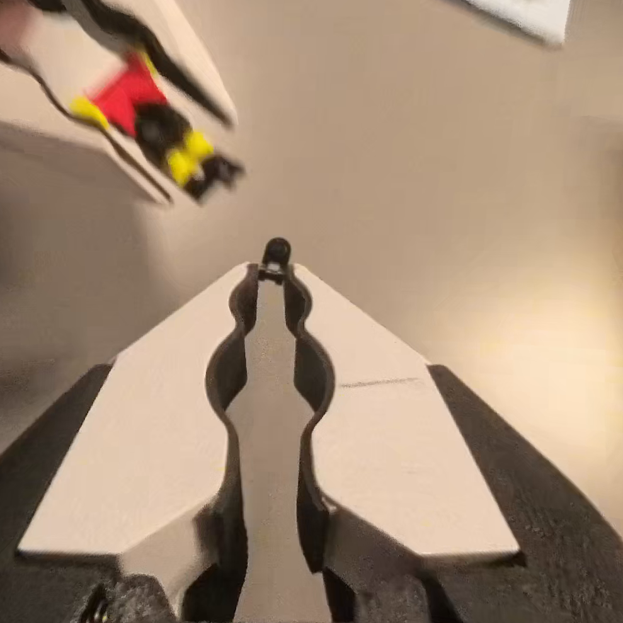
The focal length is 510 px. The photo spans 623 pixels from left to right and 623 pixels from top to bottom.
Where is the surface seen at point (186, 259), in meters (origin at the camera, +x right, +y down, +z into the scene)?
(-0.056, -0.022, 0.217)

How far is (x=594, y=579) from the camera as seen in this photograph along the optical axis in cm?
6.4

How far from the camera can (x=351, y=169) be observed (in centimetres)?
25.7

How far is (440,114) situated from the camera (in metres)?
0.28

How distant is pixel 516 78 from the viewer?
0.31m

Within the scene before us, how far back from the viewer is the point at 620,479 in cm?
23.7

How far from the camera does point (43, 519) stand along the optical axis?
0.07m

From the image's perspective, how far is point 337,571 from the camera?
75 millimetres

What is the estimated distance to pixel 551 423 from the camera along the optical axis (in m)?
0.24

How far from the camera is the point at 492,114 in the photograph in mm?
295

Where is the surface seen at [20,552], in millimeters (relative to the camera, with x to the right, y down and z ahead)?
(-38, 31, 62)

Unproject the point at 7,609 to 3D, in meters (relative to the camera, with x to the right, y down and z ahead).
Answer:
(-0.035, 0.035, 0.056)
